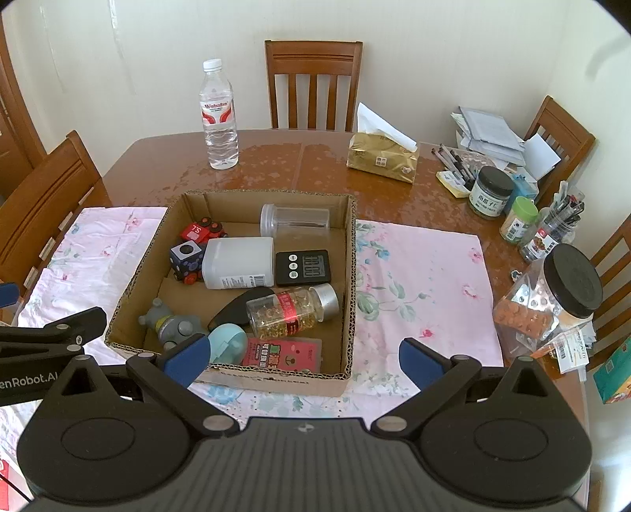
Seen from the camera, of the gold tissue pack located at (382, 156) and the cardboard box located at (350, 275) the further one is the gold tissue pack.
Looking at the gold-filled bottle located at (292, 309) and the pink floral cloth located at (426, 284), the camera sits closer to the gold-filled bottle.
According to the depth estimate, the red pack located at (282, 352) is 30.5 cm from the camera.
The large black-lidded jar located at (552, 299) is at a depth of 23.1 cm.
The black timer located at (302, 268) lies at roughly 37.1 cm from the camera.
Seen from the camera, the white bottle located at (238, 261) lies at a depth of 33.5 cm.
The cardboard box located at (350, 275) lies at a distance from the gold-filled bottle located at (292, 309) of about 7.0 cm.
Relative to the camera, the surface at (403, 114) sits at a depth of 115.3 cm.
